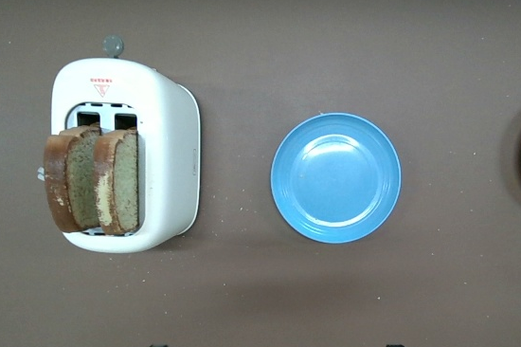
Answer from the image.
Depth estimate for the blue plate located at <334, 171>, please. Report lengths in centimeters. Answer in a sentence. The blue plate located at <334, 171> appears at a camera distance of 57.6 cm.
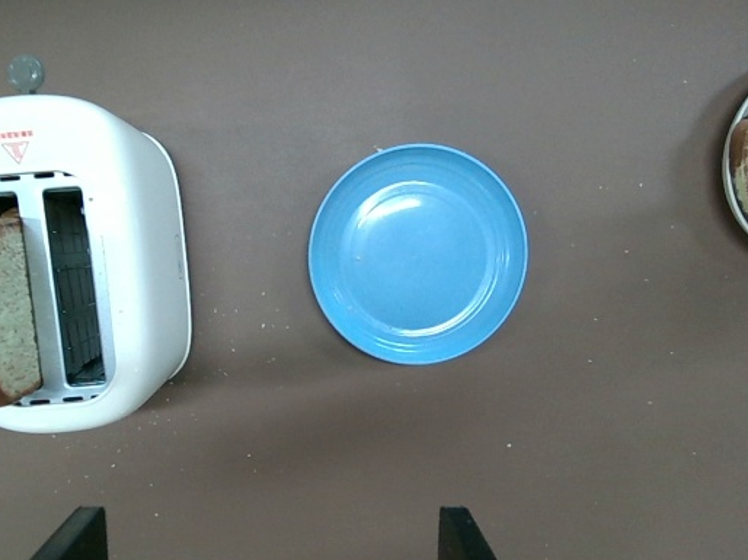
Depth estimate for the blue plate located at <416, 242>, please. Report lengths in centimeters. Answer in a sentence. The blue plate located at <416, 242> appears at a camera distance of 52.4 cm.
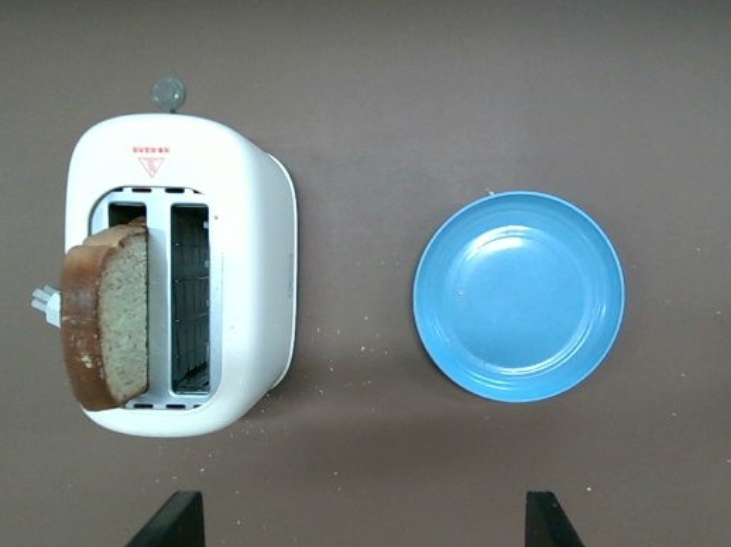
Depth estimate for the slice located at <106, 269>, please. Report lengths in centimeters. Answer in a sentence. The slice located at <106, 269> appears at a camera distance of 30.5 cm.
